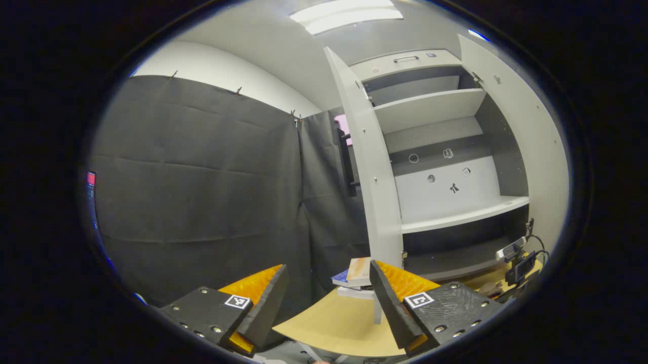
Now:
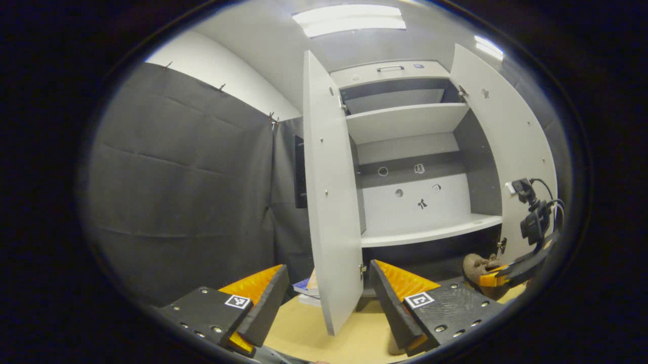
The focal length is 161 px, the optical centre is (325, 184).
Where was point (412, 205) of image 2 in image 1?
[444, 189]
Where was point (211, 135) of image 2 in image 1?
[237, 137]
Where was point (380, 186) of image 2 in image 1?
[413, 173]
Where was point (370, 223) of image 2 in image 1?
[406, 210]
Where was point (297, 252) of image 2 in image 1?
[332, 245]
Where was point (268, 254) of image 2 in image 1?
[304, 249]
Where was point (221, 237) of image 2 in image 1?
[258, 235]
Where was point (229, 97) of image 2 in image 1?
[247, 99]
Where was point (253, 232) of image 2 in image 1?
[289, 228]
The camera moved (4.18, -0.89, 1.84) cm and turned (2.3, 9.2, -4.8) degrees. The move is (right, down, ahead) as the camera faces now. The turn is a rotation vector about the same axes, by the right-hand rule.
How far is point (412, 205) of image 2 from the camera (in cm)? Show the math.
In image 1: (444, 189)
Lens distortion: too large to triangulate
Estimated depth ≈ 60.9 cm
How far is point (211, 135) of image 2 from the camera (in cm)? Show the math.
In image 1: (237, 137)
Lens distortion: too large to triangulate
Estimated depth ≈ 83.8 cm
